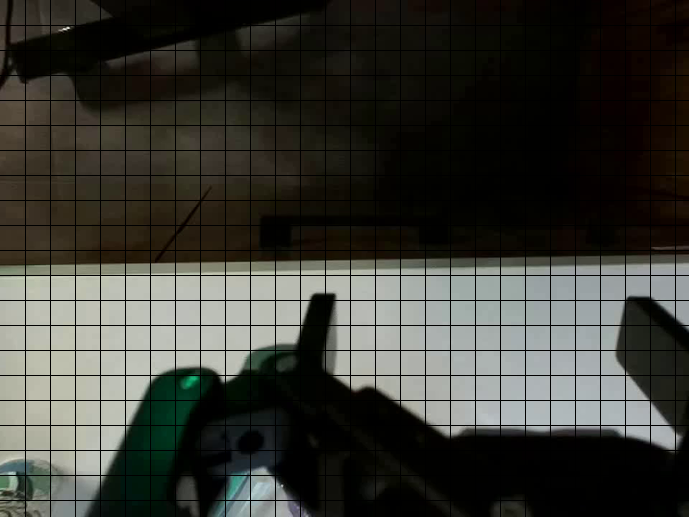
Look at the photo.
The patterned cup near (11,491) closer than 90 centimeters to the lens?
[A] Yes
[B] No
[A]
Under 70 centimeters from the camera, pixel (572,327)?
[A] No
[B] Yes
[B]
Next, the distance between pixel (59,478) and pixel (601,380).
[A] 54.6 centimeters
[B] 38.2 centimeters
[A]
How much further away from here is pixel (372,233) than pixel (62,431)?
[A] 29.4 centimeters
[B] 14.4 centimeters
[B]
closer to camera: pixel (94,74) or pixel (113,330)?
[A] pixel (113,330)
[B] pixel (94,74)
[A]
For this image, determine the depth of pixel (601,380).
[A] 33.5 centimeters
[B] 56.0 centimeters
[B]
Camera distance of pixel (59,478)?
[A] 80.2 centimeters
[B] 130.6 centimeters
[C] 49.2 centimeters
[C]
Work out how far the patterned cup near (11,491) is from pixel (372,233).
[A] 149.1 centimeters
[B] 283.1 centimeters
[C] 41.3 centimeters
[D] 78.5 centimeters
[C]
